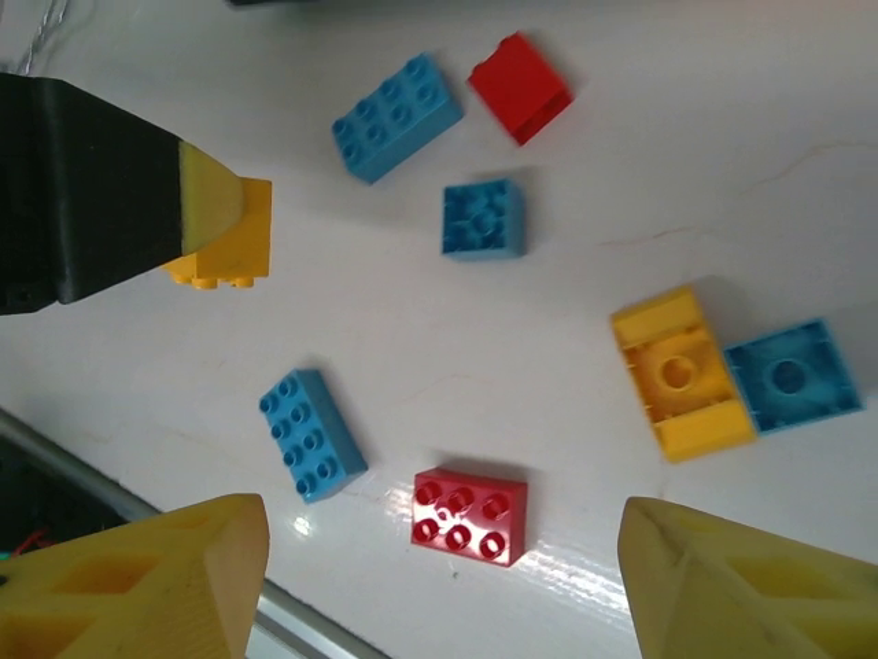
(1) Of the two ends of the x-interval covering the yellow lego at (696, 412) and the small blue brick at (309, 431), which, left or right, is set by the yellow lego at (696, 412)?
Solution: Right.
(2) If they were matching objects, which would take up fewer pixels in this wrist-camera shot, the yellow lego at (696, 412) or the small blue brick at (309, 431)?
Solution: The small blue brick.
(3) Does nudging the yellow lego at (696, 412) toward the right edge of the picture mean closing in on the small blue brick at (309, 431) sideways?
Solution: No.
